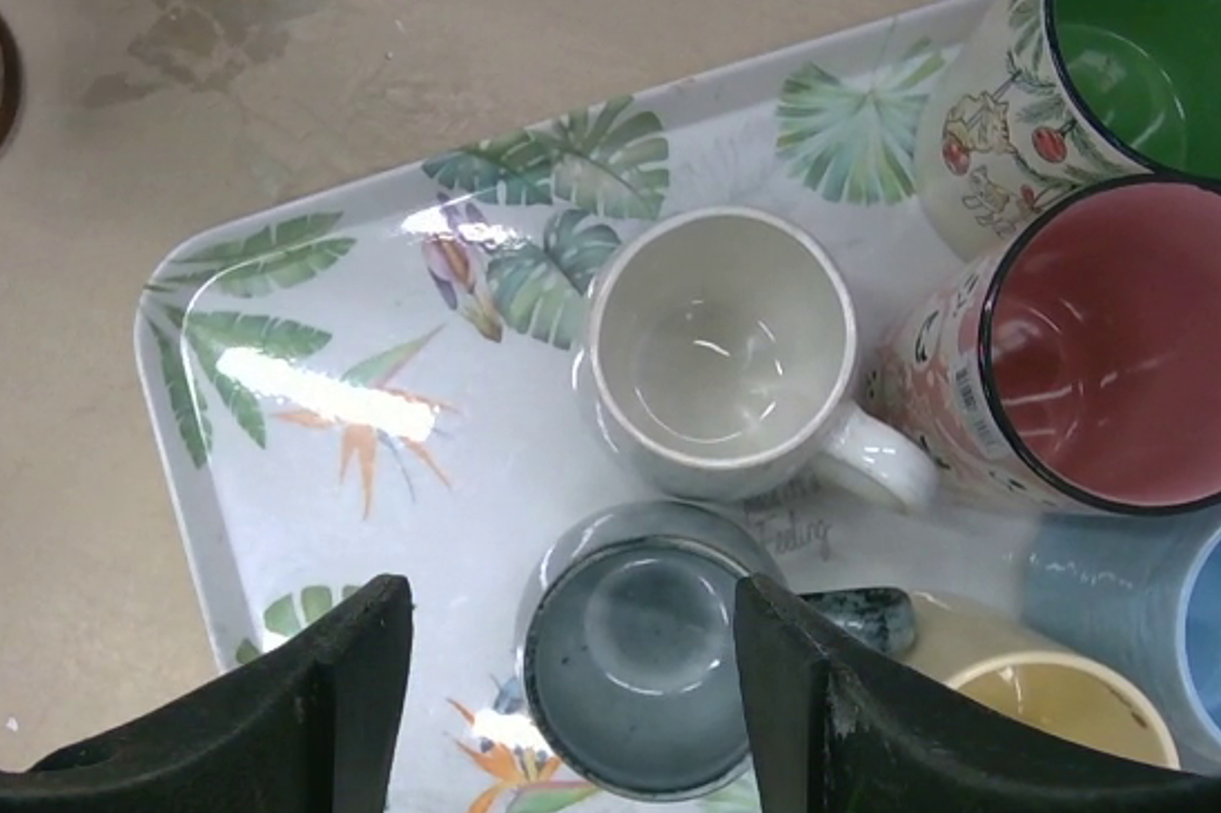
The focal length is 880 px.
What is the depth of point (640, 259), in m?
0.262
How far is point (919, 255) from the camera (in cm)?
33.6
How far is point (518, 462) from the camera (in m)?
0.350
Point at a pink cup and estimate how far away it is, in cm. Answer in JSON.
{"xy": [1090, 368], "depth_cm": 30.1}
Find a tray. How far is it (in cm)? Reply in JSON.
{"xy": [353, 350], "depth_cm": 35.6}
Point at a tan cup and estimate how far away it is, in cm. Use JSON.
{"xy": [972, 651], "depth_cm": 25.6}
